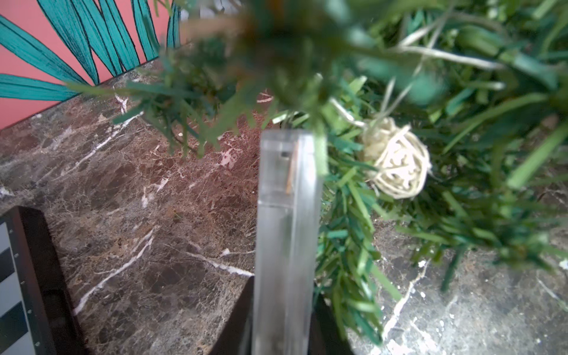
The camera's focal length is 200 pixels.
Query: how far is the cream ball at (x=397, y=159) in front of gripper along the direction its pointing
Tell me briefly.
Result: Approximately 0.012 m.
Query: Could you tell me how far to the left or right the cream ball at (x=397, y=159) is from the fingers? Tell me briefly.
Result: Close to 0.048 m to the right.
